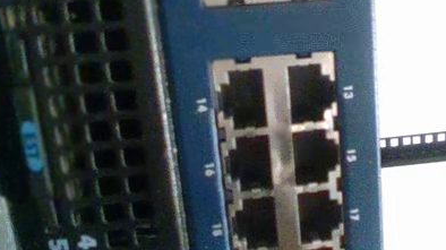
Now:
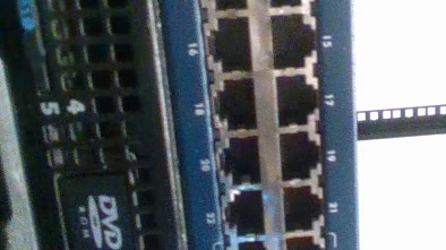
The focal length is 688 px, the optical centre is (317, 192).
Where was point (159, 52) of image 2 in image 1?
[176, 182]
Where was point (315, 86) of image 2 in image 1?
[339, 201]
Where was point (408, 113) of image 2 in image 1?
[395, 142]
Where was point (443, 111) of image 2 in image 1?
[428, 140]
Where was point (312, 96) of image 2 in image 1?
[336, 211]
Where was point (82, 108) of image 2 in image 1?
[93, 242]
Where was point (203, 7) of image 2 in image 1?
[220, 126]
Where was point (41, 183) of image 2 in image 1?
out of view
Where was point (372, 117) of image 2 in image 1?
hidden
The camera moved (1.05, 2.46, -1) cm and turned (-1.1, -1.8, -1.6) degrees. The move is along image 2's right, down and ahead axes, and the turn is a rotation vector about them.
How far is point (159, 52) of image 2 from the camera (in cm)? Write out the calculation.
Match in image 1: (176, 182)
Lens distortion: small
Corrected for the turn = (176, 182) rotated by (1.1, 1.8, 1.6) degrees = (199, 165)
Parallax in y = 165 - 52 = 113 px
Pixels from centre = 165 - 192 = -27 px
Depth = (focal length * move down - pixels from centre * move ahead) / parallax = (688 * 2.46 - (-27) * (-1)) / 113 = (1692.48 - 27) / 113 = 1665.48 / 113 = 14.7 cm
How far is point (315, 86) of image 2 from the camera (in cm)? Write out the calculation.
Match in image 1: (339, 201)
Lens distortion: small
Corrected for the turn = (339, 201) rotated by (1.1, 1.8, 1.6) degrees = (361, 189)
Parallax in y = 189 - 86 = 103 px
Pixels from centre = 189 - 192 = -3 px
Depth = (focal length * move down - pixels from centre * move ahead) / parallax = (688 * 2.46 - (-3) * (-1)) / 103 = (1692.48 - 3) / 103 = 1689.48 / 103 = 16.4 cm
